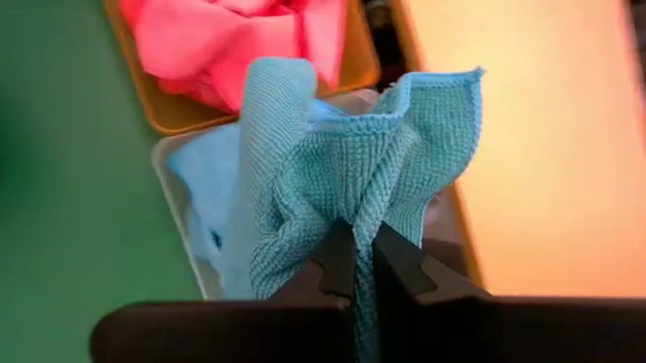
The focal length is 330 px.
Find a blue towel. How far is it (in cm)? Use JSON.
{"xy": [359, 167], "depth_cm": 9.6}
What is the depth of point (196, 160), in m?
0.288
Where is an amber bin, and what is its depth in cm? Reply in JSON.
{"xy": [178, 115], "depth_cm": 33.3}
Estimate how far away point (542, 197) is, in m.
0.686
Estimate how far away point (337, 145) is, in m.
0.098
